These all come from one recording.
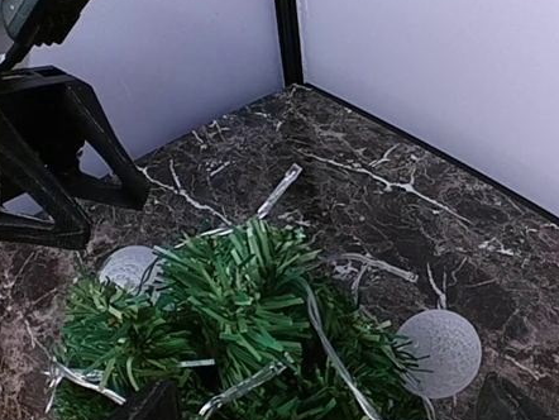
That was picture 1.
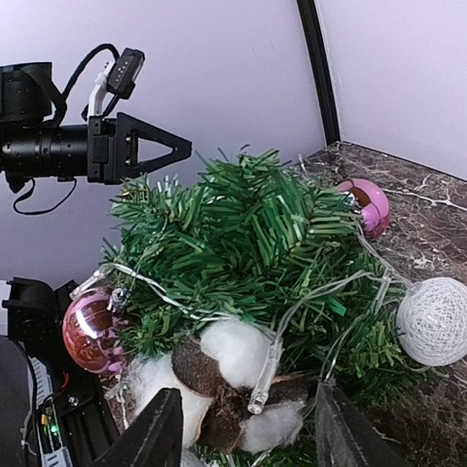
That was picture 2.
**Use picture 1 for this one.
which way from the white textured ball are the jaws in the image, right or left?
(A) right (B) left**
(B)

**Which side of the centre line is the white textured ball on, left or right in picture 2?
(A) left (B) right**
(B)

